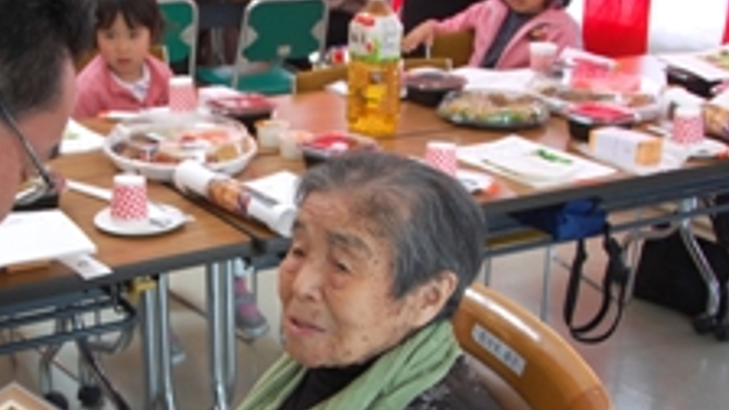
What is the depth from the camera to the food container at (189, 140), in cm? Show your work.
Opposite edges: (104, 143), (256, 153)
Physical size parallel to the image plane ~ 35.7 cm
Size in the image = sqrt((256 - 104)**2 + (153 - 143)**2) = 152 px
Focal length ~ 1080 px
Depth = focal length * physical size / size in the image = 1080 * 35.7 / 152 = 253.7 cm
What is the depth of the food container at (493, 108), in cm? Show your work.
Opposite edges: (437, 108), (550, 114)
Physical size parallel to the image plane ~ 30.3 cm
Size in the image = sqrt((550 - 437)**2 + (114 - 108)**2) = 113 px
Depth = focal length * physical size / size in the image = 1080 * 30.3 / 113 = 289.6 cm
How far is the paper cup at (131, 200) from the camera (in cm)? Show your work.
Opposite edges: (128, 173), (128, 221)
Physical size parallel to the image plane ~ 9.4 cm
Size in the image = 221 - 173 = 48 px
Depth = focal length * physical size / size in the image = 1080 * 9.4 / 48 = 211.5 cm
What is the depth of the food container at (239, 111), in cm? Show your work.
Opposite edges: (206, 96), (262, 120)
Physical size parallel to the image plane ~ 16.5 cm
Size in the image = sqrt((262 - 206)**2 + (120 - 96)**2) = 61 px
Depth = focal length * physical size / size in the image = 1080 * 16.5 / 61 = 292.1 cm
